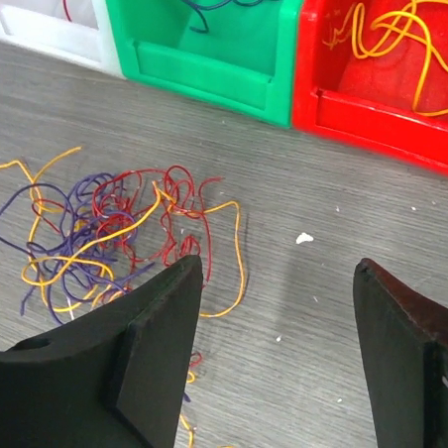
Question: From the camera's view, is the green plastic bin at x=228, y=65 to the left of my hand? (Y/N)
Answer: Y.

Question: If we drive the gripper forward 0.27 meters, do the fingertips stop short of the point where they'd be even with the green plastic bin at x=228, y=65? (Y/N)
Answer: N.

